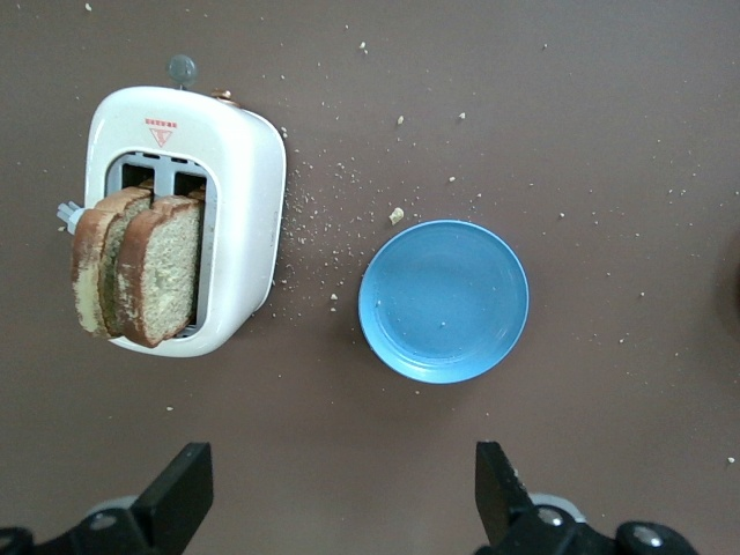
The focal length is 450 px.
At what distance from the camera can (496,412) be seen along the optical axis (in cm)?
57.8

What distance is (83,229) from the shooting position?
0.948 ft

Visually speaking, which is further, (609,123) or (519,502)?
(609,123)

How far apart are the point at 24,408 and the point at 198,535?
0.28m

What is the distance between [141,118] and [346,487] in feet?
1.64

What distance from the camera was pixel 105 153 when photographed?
340 mm

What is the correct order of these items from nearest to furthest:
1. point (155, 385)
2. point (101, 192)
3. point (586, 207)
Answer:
1. point (101, 192)
2. point (586, 207)
3. point (155, 385)

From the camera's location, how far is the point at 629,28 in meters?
0.47

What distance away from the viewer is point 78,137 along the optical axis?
490mm

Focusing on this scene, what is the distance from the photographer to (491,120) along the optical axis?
49.2 centimetres

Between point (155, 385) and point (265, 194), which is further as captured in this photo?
point (155, 385)

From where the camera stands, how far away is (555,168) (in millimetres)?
505

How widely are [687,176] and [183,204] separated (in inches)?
21.05

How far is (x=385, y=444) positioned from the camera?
587 mm

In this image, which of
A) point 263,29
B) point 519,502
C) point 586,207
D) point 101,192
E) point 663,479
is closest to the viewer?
point 519,502

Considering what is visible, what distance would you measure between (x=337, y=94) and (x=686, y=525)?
73.9 centimetres

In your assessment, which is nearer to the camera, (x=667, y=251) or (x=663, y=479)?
(x=667, y=251)

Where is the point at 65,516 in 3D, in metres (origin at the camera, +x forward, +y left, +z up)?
(0.608, 0.422, -0.320)

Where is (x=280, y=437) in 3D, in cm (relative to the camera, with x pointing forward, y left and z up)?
(58.3, 12.2, -20.2)

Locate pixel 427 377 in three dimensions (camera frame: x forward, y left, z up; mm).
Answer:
(542, -64, -115)

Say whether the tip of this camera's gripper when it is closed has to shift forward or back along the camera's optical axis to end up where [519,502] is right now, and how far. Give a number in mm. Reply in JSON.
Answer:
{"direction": "back", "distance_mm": 51}

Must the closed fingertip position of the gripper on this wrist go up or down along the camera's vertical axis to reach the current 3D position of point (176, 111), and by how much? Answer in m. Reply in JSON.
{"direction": "up", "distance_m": 0.191}

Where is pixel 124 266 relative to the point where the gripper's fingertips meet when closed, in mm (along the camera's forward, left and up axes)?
(126, 152, 73)

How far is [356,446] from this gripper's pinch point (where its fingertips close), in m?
0.45

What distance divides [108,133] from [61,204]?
208mm

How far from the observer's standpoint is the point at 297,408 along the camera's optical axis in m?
0.57

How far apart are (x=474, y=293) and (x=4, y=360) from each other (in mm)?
586
